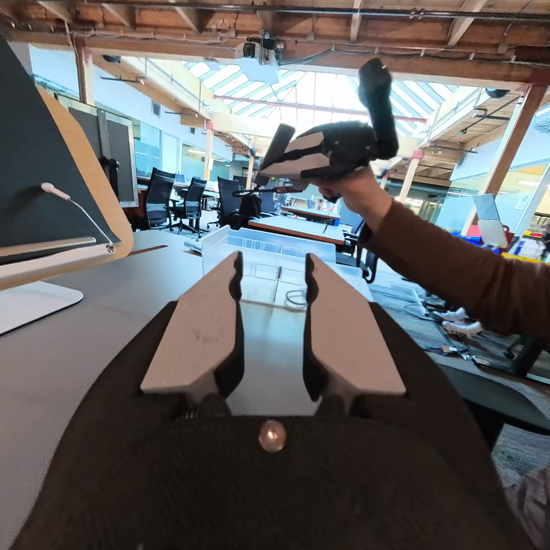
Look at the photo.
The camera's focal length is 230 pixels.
range to the surface at (x=288, y=322) = 1.3 feet.
closest to lens, the table near (x=88, y=342) or the surface at (x=530, y=109) = The table near (x=88, y=342).
lens-to-surface at (x=67, y=33) distance = 13.6 feet.
shallower of the surface at (x=459, y=312) and the surface at (x=357, y=60) = The surface at (x=459, y=312).
straight-line distance the surface at (x=357, y=60) to the table near (x=88, y=342) = 15.5 feet.
depth at the surface at (x=485, y=87) = 10.8 feet.
distance camera to the surface at (x=414, y=92) = 15.6 feet.
